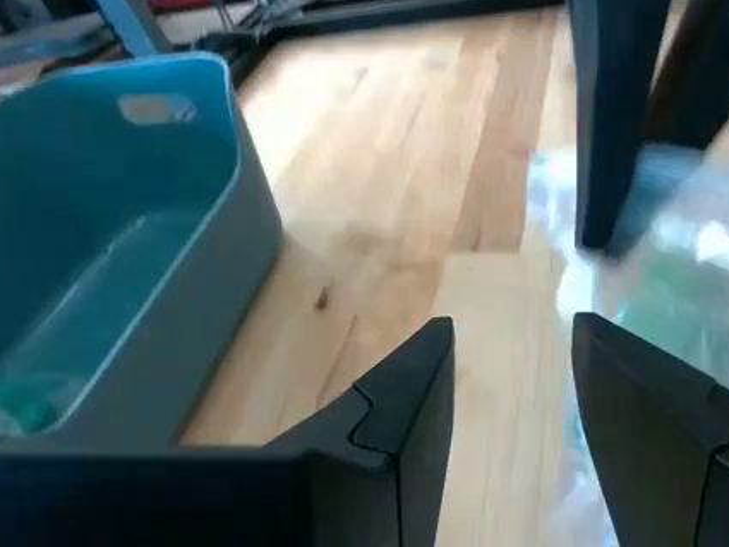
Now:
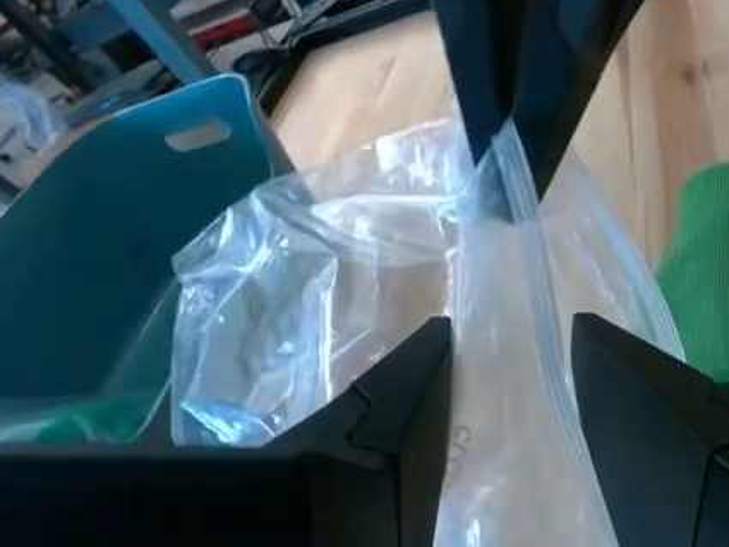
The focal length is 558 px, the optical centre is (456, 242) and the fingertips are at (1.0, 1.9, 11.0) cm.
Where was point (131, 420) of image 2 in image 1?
[41, 405]
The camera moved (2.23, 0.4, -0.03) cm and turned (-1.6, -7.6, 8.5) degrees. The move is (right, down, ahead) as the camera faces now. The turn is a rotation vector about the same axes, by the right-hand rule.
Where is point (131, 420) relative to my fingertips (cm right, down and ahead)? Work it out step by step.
In image 1: (41, 405)
Lens distortion: small
With the camera's turn undone = (41, 405) rotated by (1.6, 7.6, -8.5) degrees = (173, 425)
Disparity in x = 173 - 131 = 42 px
Pixels from centre = 173 - 456 = -283 px
Depth = (focal length * move right - pixels from centre * move ahead) / disparity = (558 * 2.23 - (-283) * (-0.03)) / 42 = (1244.34 - 8.49) / 42 = 1235.85 / 42 = 29.4 cm
Right of the camera ~ -17.4 cm
Down from the camera ~ 9.5 cm
From the fingertips = (right, down, depth) - fingertips = (-17.4, 9.5, 29.4) - (1.0, 1.9, 11.0) = (-18.4, 7.6, 18.4) cm
Between the fingers? no
